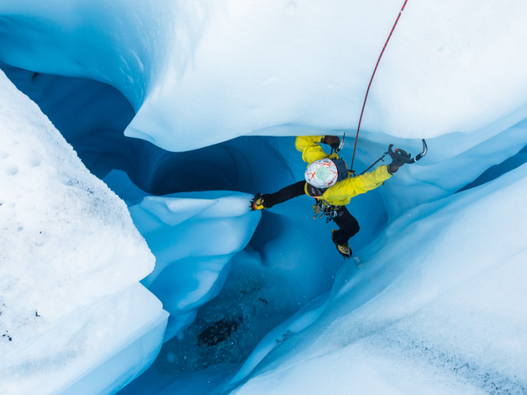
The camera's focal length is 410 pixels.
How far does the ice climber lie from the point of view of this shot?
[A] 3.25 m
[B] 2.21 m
[A]

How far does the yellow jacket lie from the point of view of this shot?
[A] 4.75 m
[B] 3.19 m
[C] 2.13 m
[B]

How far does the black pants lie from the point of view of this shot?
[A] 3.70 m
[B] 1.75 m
[A]

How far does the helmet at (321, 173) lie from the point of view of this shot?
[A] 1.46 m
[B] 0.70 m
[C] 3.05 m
[C]

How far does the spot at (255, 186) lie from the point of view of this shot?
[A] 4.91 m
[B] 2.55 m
[A]

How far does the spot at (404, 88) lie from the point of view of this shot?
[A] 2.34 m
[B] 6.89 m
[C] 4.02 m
[A]

